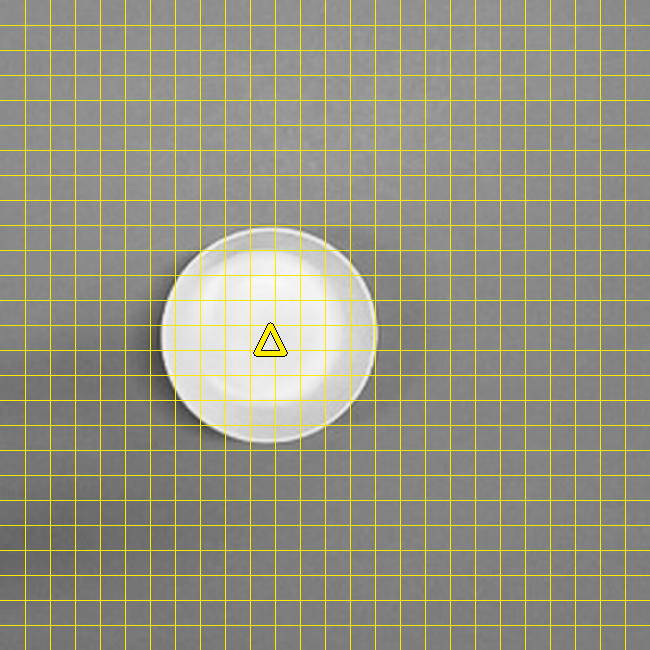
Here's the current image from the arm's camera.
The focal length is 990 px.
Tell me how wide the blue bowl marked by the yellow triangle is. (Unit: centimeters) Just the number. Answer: 12.4
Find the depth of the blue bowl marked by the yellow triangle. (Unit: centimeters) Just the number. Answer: 57.4
